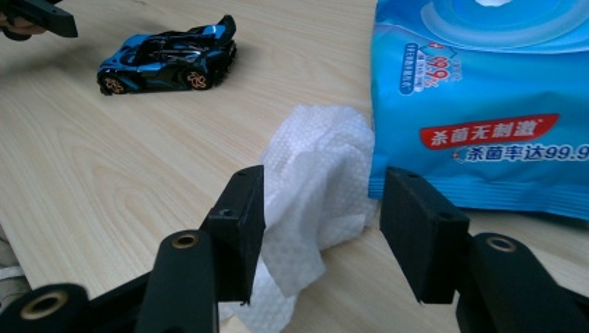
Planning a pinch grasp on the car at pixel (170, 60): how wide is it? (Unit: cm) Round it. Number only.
5
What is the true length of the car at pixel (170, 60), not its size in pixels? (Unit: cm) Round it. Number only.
13
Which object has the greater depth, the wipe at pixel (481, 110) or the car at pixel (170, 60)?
car
